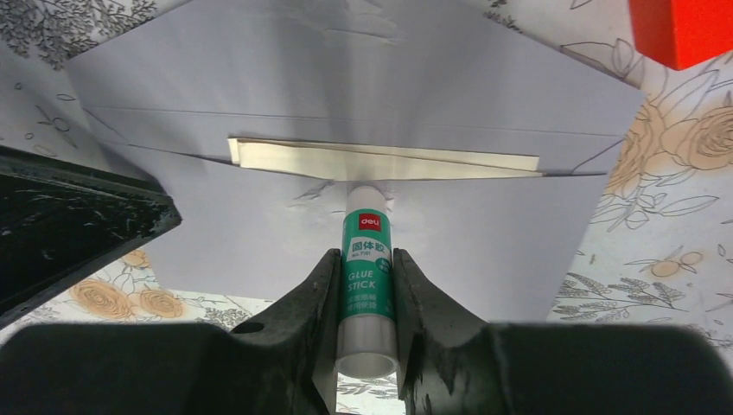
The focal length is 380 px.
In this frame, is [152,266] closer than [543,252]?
No

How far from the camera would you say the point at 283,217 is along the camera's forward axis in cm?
18.1

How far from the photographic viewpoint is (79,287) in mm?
232

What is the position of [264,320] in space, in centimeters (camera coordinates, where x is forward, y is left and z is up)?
(8.0, 2.2, -2.3)

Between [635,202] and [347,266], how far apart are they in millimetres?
125

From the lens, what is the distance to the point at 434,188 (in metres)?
0.162

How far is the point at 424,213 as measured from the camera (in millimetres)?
171

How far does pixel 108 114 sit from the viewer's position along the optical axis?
15.8cm

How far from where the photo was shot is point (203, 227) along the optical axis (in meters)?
0.190

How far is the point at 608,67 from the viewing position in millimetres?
127

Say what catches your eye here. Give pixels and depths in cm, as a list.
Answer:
- red block [684, 30]: 9.7 cm
- green glue stick [367, 258]: 13.0 cm
- letter [379, 159]: 15.7 cm

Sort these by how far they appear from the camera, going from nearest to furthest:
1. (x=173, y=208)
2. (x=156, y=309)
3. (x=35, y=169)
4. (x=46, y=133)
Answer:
(x=35, y=169), (x=173, y=208), (x=46, y=133), (x=156, y=309)

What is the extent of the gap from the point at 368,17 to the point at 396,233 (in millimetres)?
94

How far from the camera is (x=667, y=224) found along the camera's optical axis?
0.161m

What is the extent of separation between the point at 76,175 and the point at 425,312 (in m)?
0.122

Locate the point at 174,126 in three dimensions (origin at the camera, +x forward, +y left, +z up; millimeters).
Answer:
(158, 83, 36)

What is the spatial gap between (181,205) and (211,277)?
5.0cm
